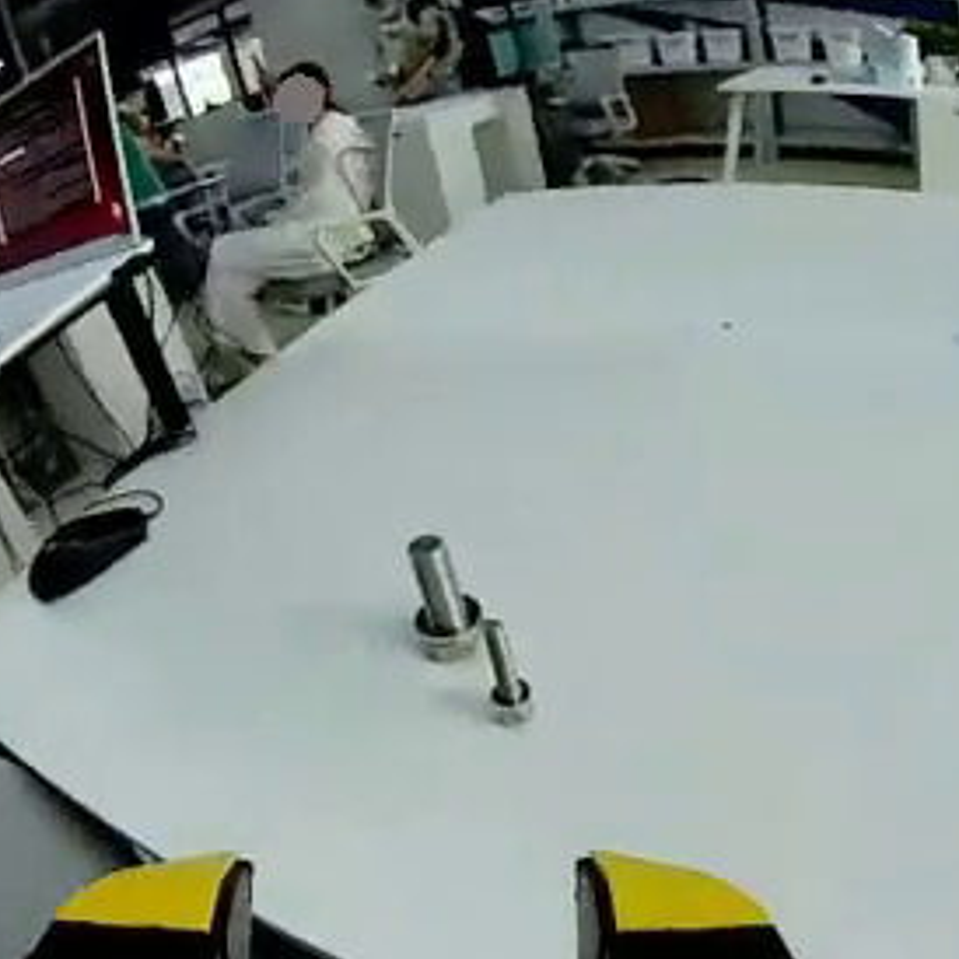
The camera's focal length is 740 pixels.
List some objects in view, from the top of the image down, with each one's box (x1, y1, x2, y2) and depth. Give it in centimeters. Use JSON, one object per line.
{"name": "white storage bin", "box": [819, 28, 864, 77], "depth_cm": 218.6}
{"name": "black computer mouse", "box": [28, 504, 158, 602], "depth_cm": 55.9}
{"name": "silver metal bolt", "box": [483, 620, 532, 724], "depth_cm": 33.7}

